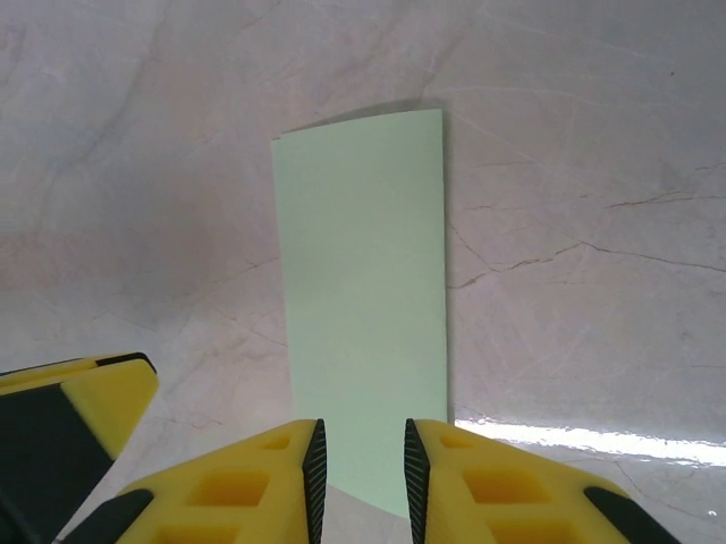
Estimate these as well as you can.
Operator: How far back from the lens is the thin pale mint-green paper sheet?
a: 12.7 in
b: 19.3 in
c: 8.4 in
d: 29.1 in
Robot: c
Operator: Actual length of the thin pale mint-green paper sheet, please.
a: 3.9 in
b: 7.7 in
Robot: b
